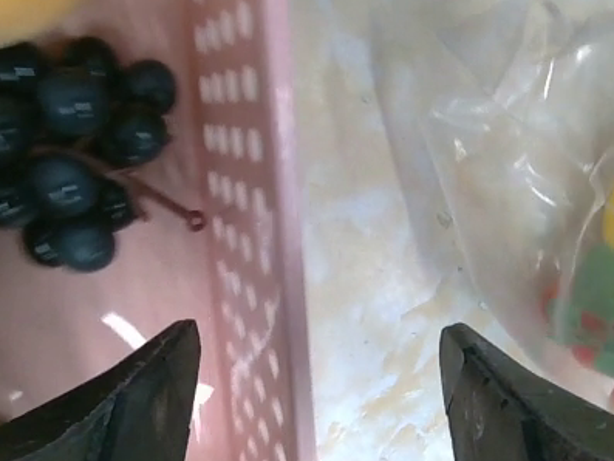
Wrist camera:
Measured in 3D, the distance from the spot at pixel <25, 155> to the spot at pixel <534, 82> is 0.201 m.
Measured in 3D, the distance from the spot at pixel <457, 122> to the spot at pixel <10, 435> is 0.210 m.
Measured in 3D, the distance from the spot at pixel <234, 364> to the spot at pixel <562, 256> is 0.166 m.
Measured from the camera, the farther of the spot at pixel <534, 82> and the spot at pixel <25, 155> is the spot at pixel <534, 82>.
